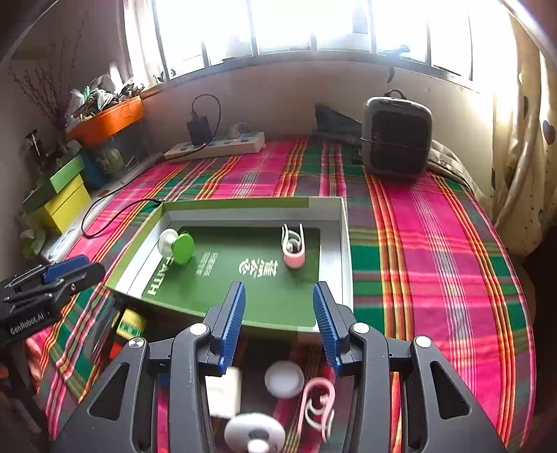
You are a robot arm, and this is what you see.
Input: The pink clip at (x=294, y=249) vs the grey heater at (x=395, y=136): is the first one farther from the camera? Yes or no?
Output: No.
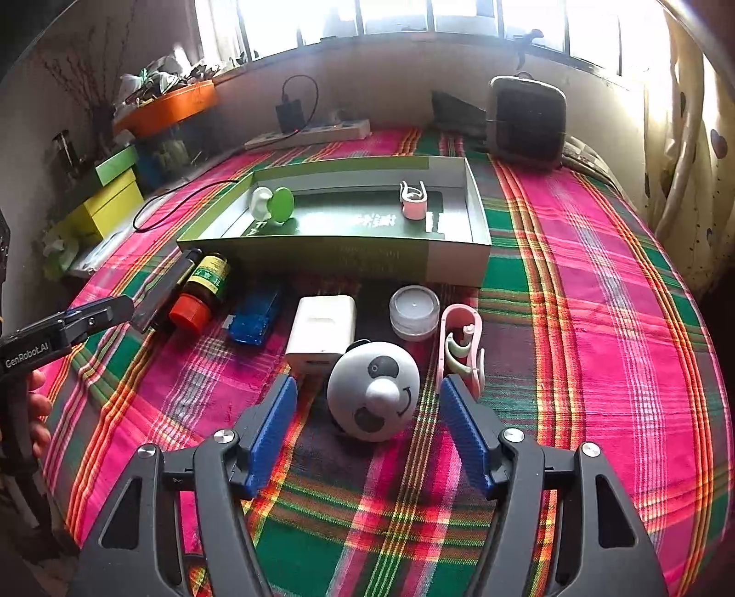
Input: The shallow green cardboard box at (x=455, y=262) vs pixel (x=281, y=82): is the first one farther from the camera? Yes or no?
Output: No.
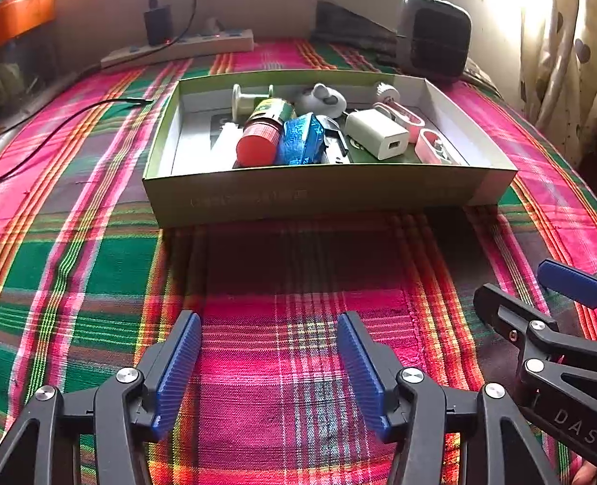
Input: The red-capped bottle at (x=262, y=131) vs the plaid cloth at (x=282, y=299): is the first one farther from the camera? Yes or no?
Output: Yes.
